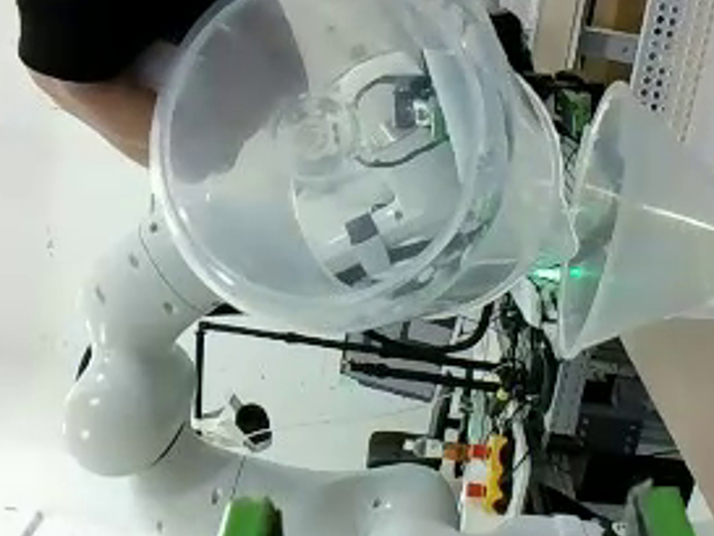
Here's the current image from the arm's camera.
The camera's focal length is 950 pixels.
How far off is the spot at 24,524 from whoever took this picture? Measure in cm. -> 402.8 centimeters
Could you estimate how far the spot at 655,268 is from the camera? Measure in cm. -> 31.0 centimeters
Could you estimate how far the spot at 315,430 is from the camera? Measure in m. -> 4.730 meters
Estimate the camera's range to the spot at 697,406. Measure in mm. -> 764 millimeters
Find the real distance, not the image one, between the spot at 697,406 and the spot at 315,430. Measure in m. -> 4.058 meters
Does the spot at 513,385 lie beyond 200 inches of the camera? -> No
